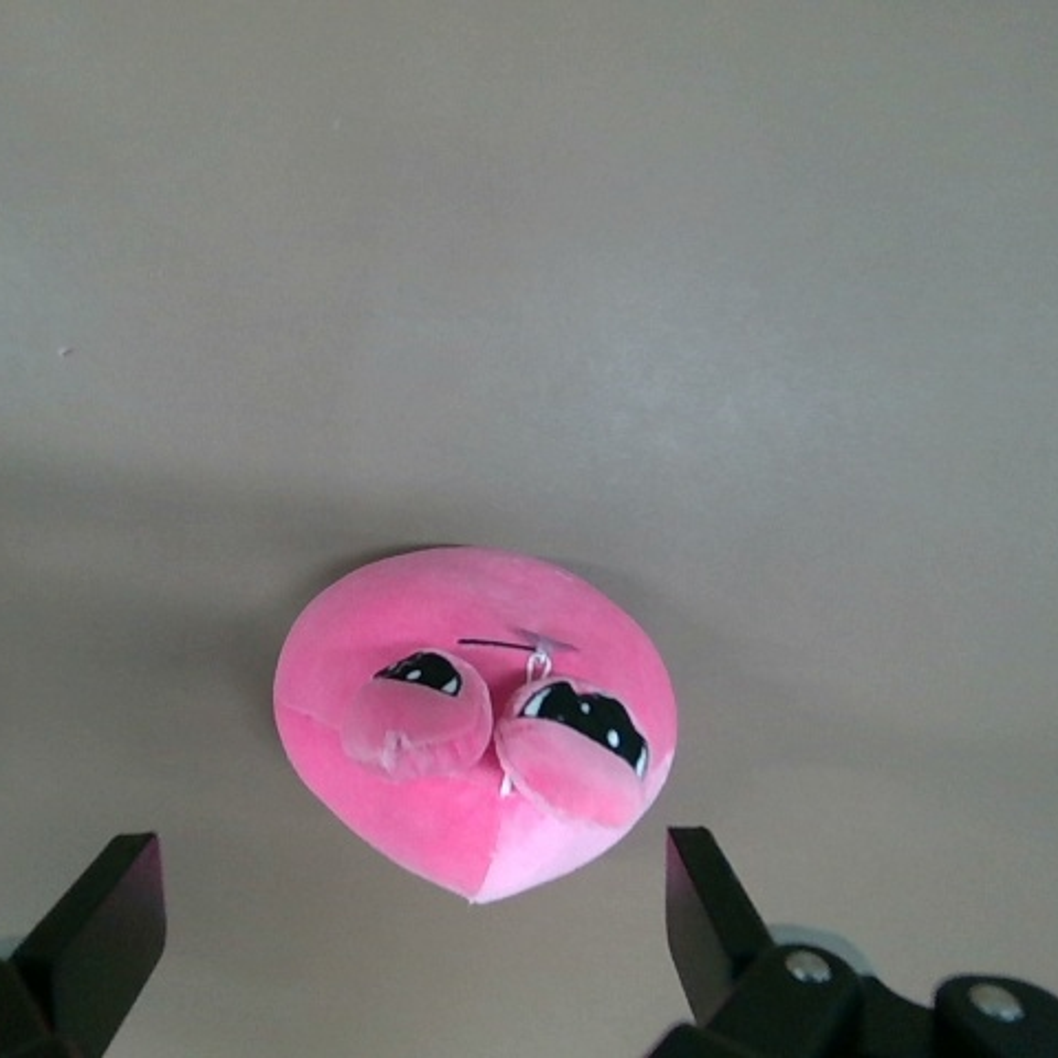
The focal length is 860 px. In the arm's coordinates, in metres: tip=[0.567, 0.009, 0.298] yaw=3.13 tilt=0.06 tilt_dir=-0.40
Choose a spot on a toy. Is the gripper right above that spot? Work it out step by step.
Toy: at (479, 715)
Spot straight below the gripper: (461, 654)
Gap right in the picture ≈ 0.008 m
Gap up in the picture ≈ -0.014 m
Picture right, in the arm's axes = (cos(yaw), sin(yaw)) = (cos(3.13), sin(3.13)) = (-1.000, 0.012)
Picture up, in the arm's axes = (-sin(yaw), cos(yaw)) = (-0.012, -1.000)
Move = gap right × picture right + gap up × picture up = 0.008 × (-1.000, 0.012) + (-0.014) × (-0.012, -1.000) = (-0.008, 0.014) m
New position = tip + move = (0.567, 0.009) + (-0.008, 0.014) = (0.559, 0.023) m
Length of the move = √((-0.008)² + 0.014²) = 0.016 m
Lined up (within 0.02 m)? 0.016 < 0.02, so yes
